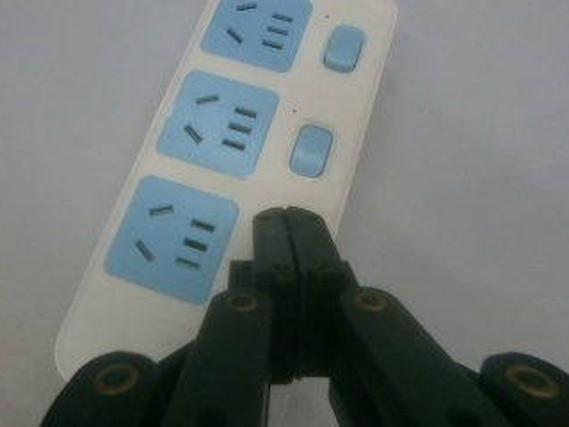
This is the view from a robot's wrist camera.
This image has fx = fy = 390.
- farther one between the surface at (80, 392) and the surface at (370, 72): surface at (370, 72)
- the power strip near (230, 134) distance from lens (cm): 13.1
- depth at the surface at (196, 145) (cm): 12.9
- nearest pick (the surface at (228, 322), the surface at (88, 221)): surface at (228, 322)
